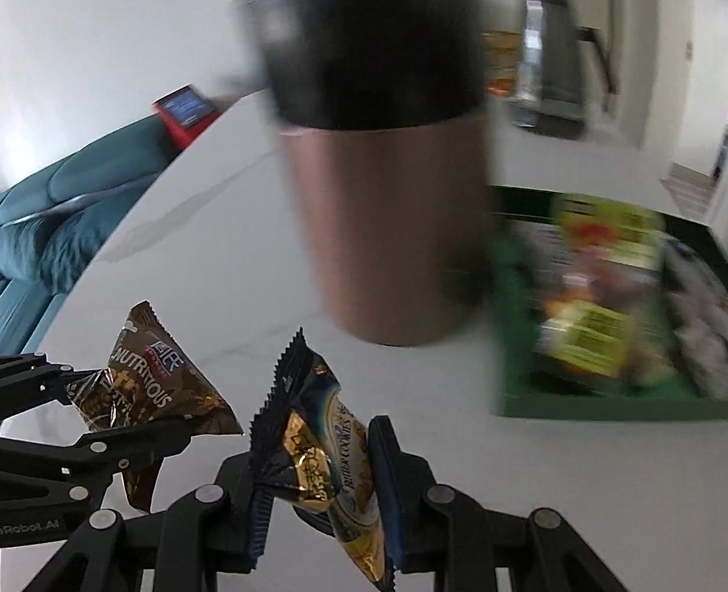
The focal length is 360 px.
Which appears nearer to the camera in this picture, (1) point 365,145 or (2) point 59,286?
(1) point 365,145

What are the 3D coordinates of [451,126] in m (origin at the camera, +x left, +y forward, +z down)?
(-0.041, 0.149, -0.078)

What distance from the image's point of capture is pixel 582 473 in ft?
0.609

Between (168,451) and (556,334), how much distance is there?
0.230 m

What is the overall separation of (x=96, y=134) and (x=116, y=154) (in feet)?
1.477

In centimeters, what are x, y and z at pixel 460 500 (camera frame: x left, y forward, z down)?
(-2.3, 7.0, 4.5)

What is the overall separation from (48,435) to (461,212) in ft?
1.388

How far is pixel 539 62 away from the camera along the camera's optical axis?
39.2 cm

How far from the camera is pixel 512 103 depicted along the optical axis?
1.591ft

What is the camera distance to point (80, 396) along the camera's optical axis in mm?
137

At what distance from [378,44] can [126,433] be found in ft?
0.623

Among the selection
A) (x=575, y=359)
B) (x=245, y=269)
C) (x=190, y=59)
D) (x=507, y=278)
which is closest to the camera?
(x=575, y=359)

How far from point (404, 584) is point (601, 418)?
0.551 ft

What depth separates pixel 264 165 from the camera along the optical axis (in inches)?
19.40

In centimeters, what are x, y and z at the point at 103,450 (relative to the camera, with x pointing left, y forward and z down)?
(10.4, 10.6, 6.0)

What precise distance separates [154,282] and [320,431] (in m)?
0.356

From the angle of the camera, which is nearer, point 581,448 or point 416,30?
point 416,30

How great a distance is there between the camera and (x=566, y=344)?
199 mm

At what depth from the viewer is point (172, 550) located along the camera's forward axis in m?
0.048

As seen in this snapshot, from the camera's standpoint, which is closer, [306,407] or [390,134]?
[306,407]

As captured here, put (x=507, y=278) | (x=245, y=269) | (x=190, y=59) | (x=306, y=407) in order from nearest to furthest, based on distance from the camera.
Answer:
(x=306, y=407)
(x=507, y=278)
(x=245, y=269)
(x=190, y=59)

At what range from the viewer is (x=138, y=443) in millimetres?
121

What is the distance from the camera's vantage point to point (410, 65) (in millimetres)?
125
